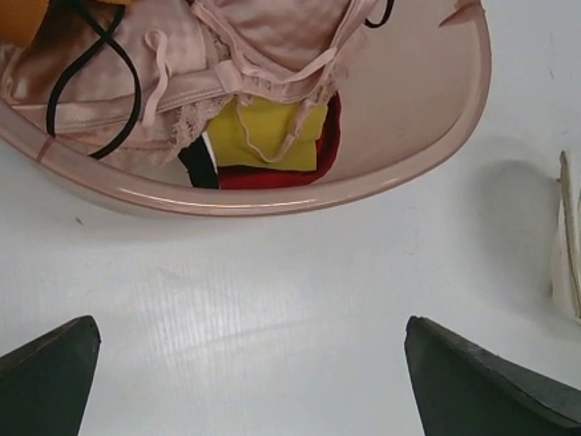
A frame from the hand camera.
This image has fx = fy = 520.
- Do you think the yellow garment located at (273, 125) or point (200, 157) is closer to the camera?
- point (200, 157)
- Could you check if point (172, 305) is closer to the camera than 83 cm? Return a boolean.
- true
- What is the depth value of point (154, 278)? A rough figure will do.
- 39 cm
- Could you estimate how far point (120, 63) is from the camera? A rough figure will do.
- 29 cm
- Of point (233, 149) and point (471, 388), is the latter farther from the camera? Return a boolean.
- false
